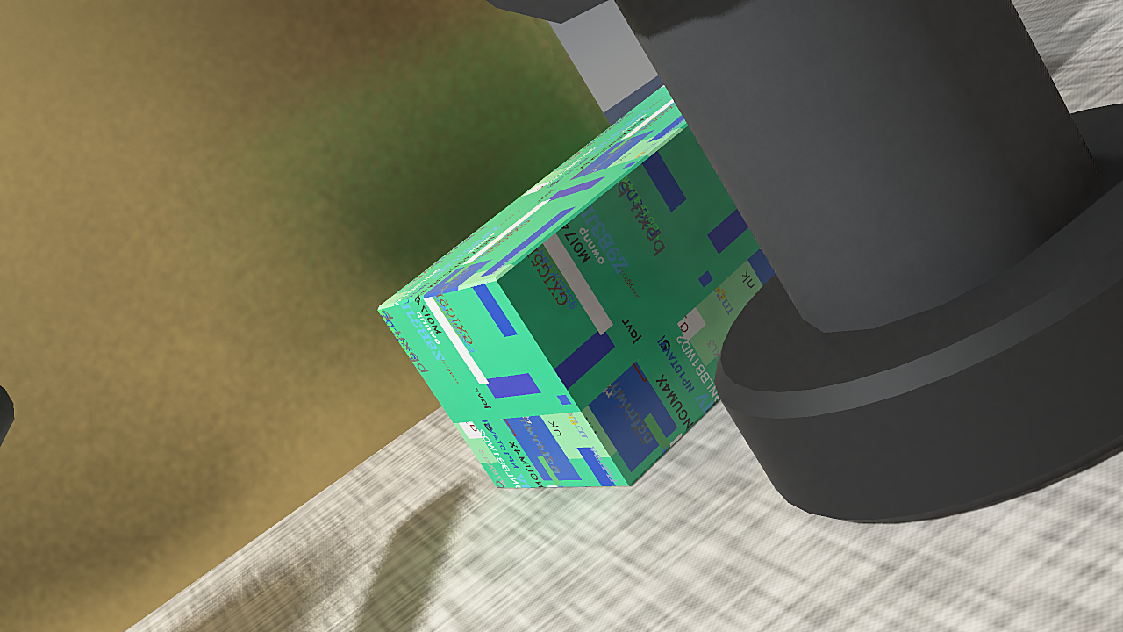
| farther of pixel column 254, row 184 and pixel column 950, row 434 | pixel column 254, row 184 |
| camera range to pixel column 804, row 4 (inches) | 11 |
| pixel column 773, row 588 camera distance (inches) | 13 |
